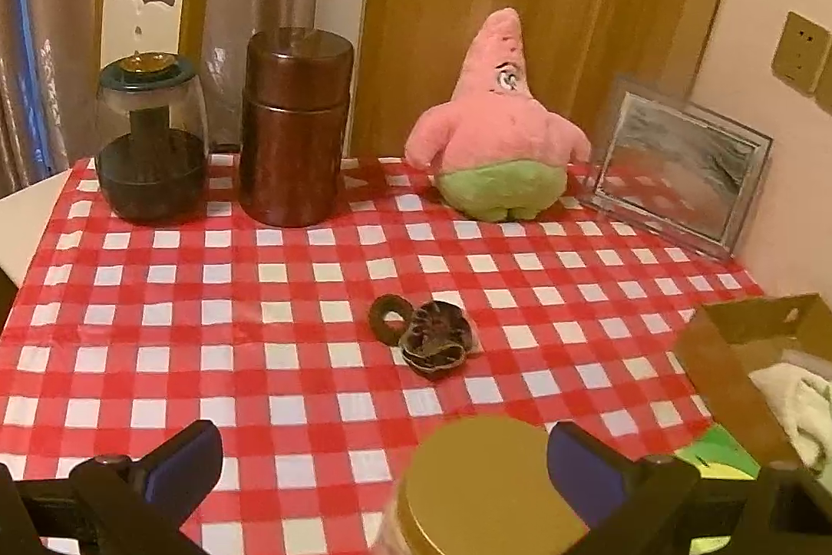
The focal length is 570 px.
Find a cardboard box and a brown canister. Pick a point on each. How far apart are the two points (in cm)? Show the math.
Cardboard box: at (709, 355), depth ≈ 46.3 cm
Brown canister: at (295, 92), depth ≈ 51.5 cm
Offset in the image plane ≈ 45.4 cm
Depth offset = 51.5 - 46.3 = 5.2 cm
Distance = √(offset in the image plane² + depth offset²) = √(45.4² + 5.2²) = 45.7 cm
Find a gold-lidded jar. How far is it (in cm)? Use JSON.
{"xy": [475, 512], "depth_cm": 24.0}
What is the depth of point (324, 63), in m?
0.51
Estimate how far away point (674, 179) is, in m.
0.64
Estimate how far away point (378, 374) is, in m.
0.47
